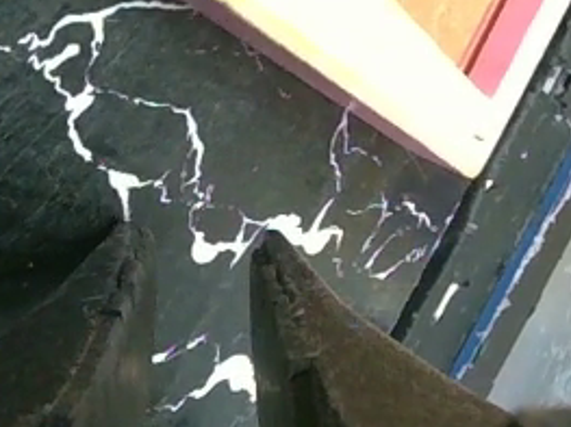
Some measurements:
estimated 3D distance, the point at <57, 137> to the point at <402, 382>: 2.4 inches
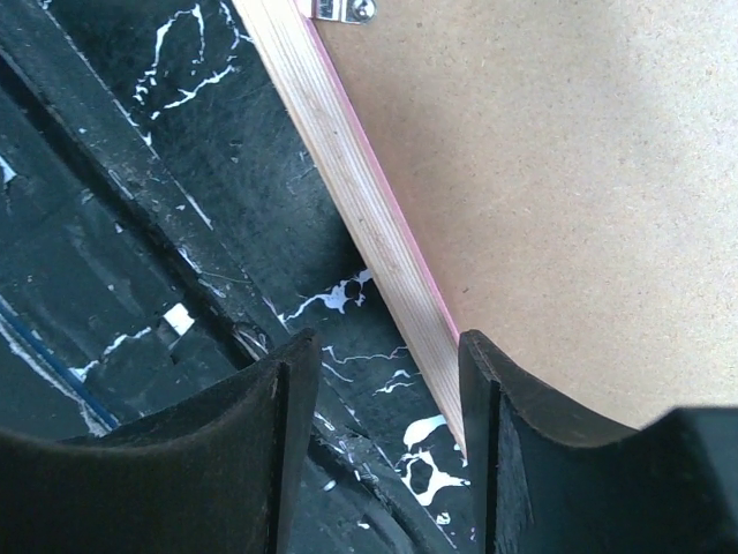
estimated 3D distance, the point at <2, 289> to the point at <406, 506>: 7.1 inches
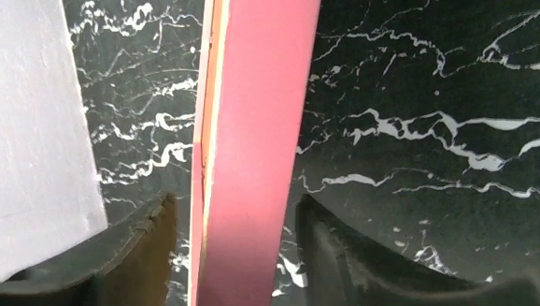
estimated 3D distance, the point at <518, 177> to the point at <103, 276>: 11.2 inches
